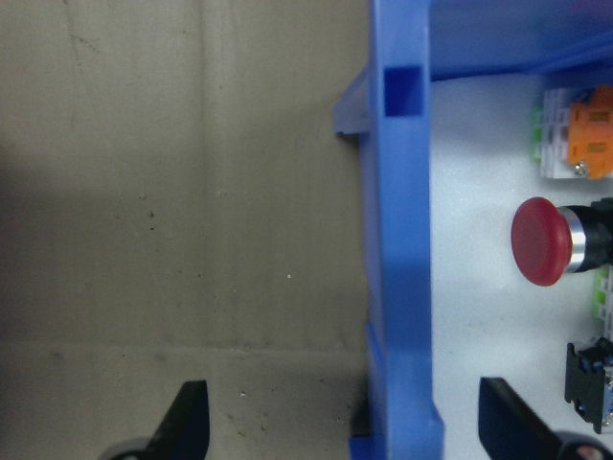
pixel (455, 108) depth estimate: 217 mm
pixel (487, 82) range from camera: 217 mm
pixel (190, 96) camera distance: 223 mm
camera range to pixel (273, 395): 257 mm
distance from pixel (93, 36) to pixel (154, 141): 57 mm
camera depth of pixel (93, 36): 216 mm
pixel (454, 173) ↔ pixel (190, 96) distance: 139 mm
